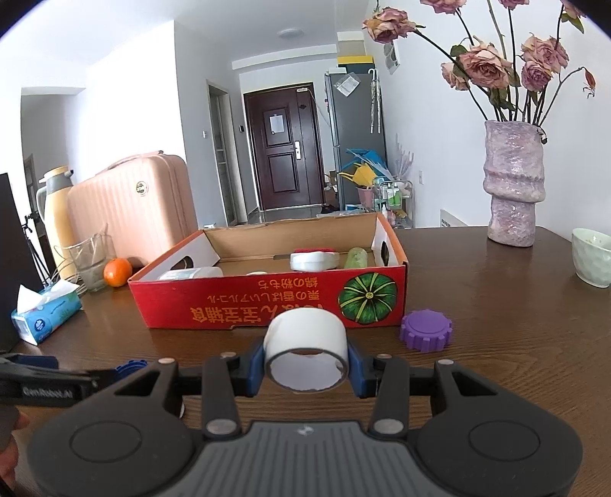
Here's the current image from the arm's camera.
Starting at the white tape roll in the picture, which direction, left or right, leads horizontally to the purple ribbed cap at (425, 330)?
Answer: right
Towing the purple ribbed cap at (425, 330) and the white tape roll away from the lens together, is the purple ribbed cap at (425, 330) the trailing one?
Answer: no
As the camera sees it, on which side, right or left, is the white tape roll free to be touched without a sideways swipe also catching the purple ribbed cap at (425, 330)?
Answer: left
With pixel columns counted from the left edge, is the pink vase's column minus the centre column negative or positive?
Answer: positive
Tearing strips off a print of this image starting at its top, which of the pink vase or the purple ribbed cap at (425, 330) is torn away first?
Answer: the pink vase
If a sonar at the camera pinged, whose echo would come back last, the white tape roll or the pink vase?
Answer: the pink vase
